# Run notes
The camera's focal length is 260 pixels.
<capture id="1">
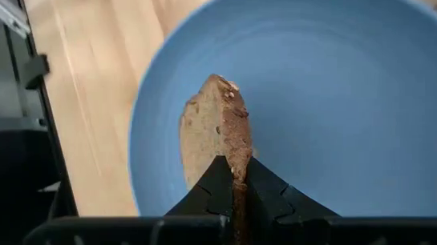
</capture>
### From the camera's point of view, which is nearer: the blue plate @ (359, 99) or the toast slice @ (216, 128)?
The toast slice.

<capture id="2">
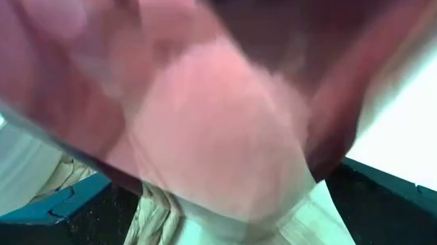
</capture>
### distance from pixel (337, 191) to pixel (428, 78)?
About 17.0 cm.

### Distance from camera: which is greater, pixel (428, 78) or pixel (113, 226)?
Pixel (428, 78).

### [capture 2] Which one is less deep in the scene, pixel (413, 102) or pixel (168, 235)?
Pixel (168, 235).

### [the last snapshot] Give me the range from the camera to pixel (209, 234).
About 15.2 cm.

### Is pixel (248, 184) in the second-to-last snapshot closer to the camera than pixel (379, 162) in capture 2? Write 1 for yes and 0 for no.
1

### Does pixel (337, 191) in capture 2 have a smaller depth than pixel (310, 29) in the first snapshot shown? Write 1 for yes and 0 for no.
1

